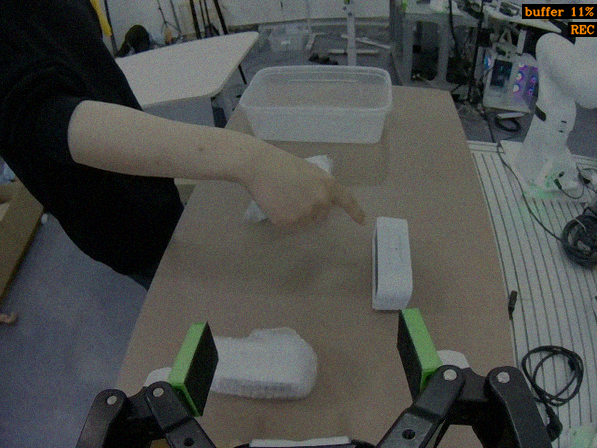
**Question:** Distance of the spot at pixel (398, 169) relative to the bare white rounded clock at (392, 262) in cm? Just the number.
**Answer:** 28.5

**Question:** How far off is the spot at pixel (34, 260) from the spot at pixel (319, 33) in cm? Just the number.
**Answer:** 374.4

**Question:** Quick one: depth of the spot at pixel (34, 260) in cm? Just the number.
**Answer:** 185.4

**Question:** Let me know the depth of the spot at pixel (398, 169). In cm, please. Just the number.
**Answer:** 67.2

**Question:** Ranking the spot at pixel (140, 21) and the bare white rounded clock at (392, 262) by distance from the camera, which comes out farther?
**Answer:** spot at pixel (140, 21)

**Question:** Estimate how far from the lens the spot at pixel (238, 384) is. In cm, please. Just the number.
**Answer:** 36.6

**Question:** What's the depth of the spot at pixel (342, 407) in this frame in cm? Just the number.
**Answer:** 40.4

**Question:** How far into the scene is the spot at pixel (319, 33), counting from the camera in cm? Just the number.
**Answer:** 359.0

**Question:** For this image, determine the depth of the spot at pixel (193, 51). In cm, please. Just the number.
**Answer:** 125.0

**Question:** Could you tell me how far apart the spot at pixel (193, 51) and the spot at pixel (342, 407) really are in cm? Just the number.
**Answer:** 139.6

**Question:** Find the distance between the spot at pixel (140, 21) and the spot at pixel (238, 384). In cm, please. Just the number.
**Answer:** 494.0

